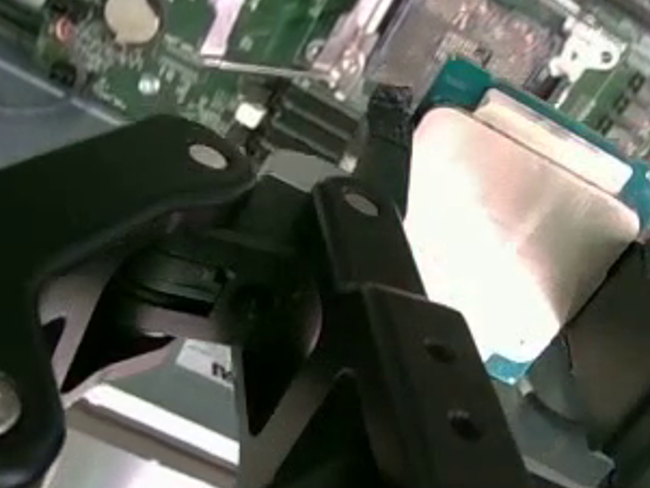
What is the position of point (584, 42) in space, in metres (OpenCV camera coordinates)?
(0.097, -0.075, 0.312)

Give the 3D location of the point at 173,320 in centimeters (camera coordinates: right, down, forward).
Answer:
(-1.8, 0.9, 10.5)

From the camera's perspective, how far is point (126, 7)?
33.2cm

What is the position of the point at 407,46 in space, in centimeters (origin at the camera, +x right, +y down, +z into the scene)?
(3.1, -7.4, 32.5)

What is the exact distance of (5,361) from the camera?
71 mm

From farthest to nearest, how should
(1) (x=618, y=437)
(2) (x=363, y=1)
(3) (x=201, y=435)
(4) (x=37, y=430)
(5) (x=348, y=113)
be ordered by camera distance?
(5) (x=348, y=113)
(2) (x=363, y=1)
(3) (x=201, y=435)
(1) (x=618, y=437)
(4) (x=37, y=430)

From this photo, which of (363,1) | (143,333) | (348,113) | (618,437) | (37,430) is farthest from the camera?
(348,113)

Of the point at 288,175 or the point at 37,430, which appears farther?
the point at 288,175

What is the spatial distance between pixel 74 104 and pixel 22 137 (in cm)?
3.7

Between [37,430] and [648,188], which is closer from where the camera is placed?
[37,430]

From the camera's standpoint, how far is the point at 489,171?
13.9cm

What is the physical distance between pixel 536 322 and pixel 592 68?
194mm

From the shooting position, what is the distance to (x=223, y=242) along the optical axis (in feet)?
0.341

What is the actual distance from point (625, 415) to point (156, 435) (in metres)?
0.148

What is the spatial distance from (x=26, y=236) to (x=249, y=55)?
0.866ft

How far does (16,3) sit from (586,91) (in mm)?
228

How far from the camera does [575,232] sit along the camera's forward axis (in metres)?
0.143

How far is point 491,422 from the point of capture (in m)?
0.079

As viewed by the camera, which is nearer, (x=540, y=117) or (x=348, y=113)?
(x=540, y=117)

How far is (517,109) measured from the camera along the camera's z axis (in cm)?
13.5

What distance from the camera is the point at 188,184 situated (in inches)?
3.99

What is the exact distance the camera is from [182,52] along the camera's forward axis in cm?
34.3

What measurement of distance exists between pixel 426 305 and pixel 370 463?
2.0 centimetres
